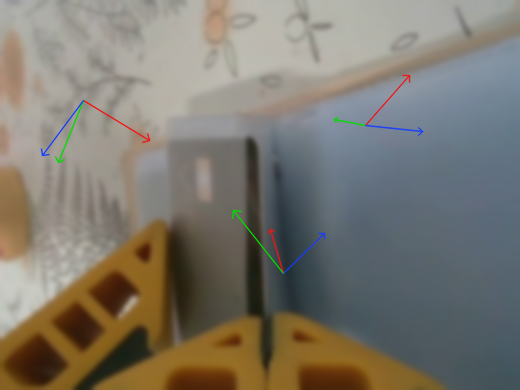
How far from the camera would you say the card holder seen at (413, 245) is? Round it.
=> That's 9 centimetres.
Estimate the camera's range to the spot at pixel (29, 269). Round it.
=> It's roughly 30 centimetres from the lens.
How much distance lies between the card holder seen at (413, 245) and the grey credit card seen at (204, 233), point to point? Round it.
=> It's about 5 centimetres.
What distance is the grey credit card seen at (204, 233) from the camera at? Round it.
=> 12 centimetres, roughly.
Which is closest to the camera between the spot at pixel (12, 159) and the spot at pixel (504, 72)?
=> The spot at pixel (504, 72), it seems.
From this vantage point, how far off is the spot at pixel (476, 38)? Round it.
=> The camera is 8 centimetres from the spot at pixel (476, 38).
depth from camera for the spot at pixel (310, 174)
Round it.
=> Maybe 11 centimetres.
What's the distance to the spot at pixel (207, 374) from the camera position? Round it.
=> Depth: 7 centimetres.
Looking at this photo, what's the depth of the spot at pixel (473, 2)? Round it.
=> 8 centimetres from the camera.
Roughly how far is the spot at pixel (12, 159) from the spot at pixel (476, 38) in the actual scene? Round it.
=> Just about 29 centimetres.
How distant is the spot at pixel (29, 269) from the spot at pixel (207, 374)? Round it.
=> 27 centimetres
